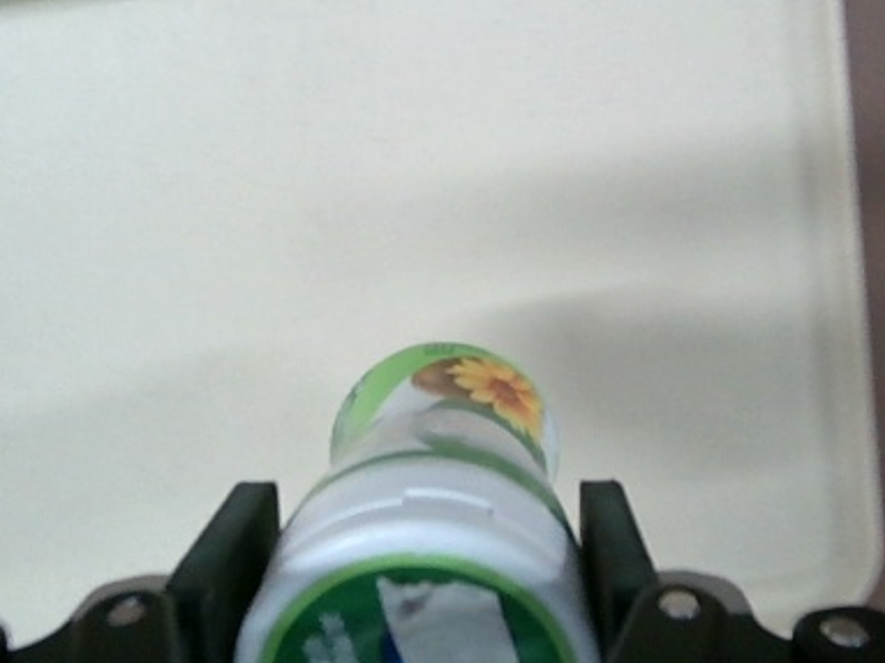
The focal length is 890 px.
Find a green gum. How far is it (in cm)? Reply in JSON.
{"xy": [428, 578], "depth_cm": 11.9}
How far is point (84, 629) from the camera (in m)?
0.102
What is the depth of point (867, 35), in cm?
29.5
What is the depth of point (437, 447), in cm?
14.2
